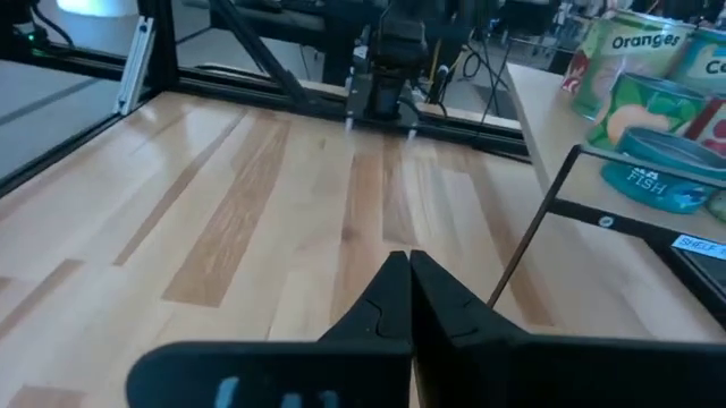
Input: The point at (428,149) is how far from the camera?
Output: 24 in
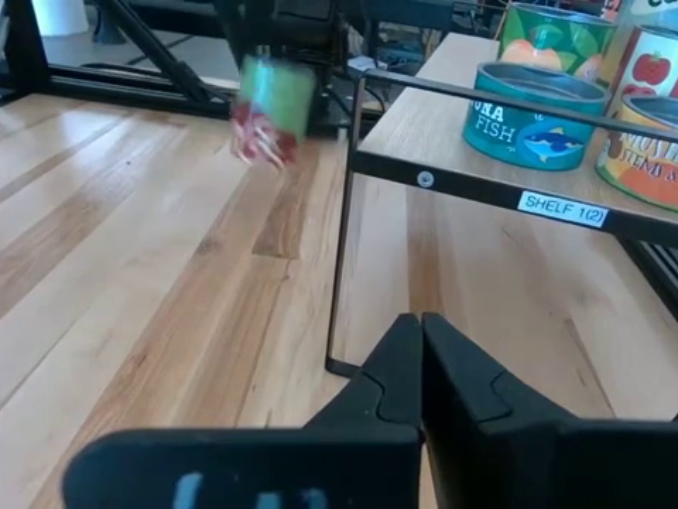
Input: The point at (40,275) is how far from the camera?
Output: 13 in
